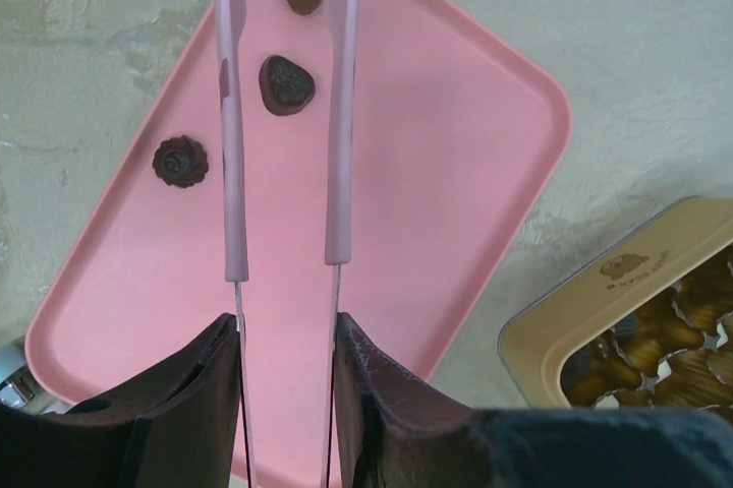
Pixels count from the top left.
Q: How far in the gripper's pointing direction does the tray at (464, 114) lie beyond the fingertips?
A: 160 millimetres in the pointing direction.
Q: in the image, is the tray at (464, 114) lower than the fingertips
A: No.
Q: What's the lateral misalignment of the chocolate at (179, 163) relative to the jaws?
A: Should be 62 millimetres left.
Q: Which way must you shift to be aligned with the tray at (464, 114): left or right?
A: Confirmed: right.
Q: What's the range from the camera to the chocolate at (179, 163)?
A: 233 millimetres.
